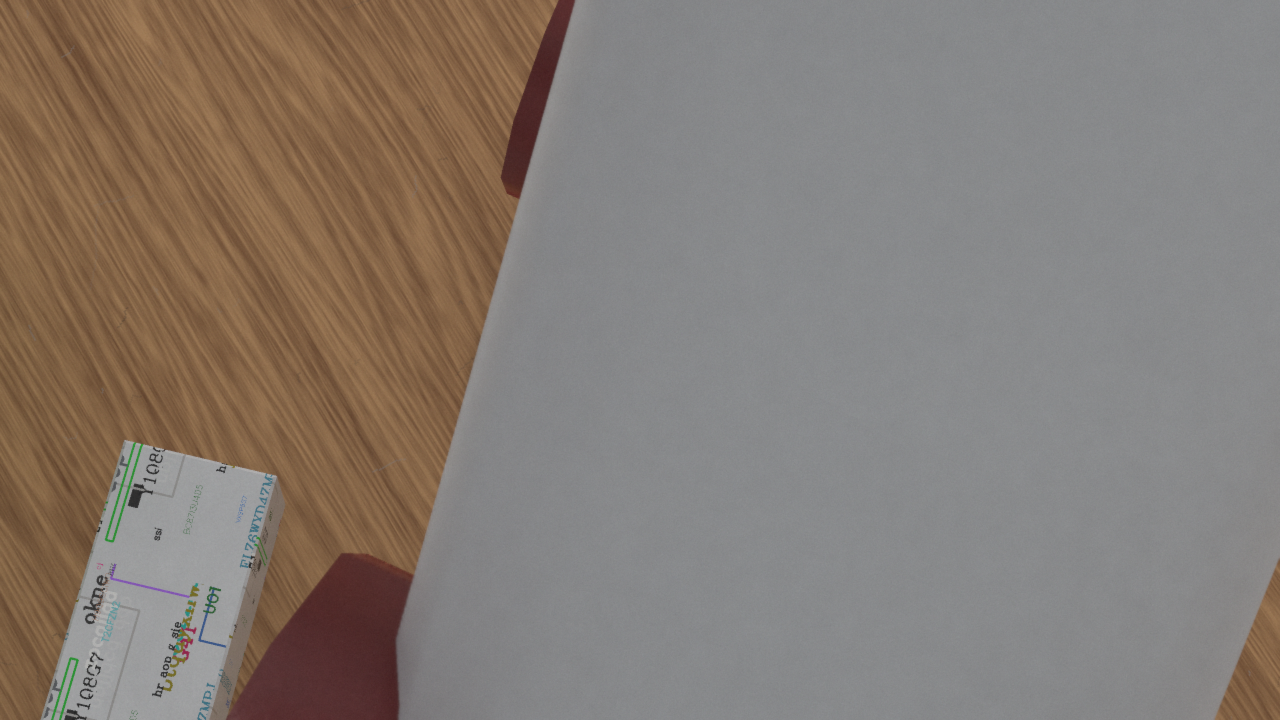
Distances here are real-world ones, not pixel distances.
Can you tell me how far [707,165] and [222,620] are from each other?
0.462 meters

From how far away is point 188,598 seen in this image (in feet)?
2.025

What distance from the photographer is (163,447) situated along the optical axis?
66.6cm

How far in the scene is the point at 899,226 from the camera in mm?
171

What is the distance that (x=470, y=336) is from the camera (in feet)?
2.242

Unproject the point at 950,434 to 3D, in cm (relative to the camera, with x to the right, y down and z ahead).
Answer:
(2.4, 0.6, 17.5)

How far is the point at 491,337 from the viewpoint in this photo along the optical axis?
208 mm

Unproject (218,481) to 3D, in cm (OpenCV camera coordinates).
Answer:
(-11.5, 3.3, 62.7)

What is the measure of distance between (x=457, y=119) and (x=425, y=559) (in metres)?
0.496

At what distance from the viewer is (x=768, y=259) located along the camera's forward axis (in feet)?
0.578

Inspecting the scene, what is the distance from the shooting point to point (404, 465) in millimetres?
671

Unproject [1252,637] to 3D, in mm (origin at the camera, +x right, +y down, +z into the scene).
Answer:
(181, 82, 678)

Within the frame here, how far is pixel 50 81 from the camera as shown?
0.695 m

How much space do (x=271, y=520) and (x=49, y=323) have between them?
96 millimetres

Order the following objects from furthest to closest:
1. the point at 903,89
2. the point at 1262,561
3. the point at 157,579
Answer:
the point at 157,579 → the point at 1262,561 → the point at 903,89

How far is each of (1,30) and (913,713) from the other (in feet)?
1.884

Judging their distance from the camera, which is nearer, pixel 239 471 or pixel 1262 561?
pixel 1262 561

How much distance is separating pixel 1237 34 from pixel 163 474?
494 mm

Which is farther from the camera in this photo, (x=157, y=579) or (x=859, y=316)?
(x=157, y=579)

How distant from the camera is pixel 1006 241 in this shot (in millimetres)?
171

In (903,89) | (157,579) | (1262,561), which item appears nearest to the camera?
(903,89)

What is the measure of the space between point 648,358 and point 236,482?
0.460 meters

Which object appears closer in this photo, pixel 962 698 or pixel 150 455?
pixel 962 698
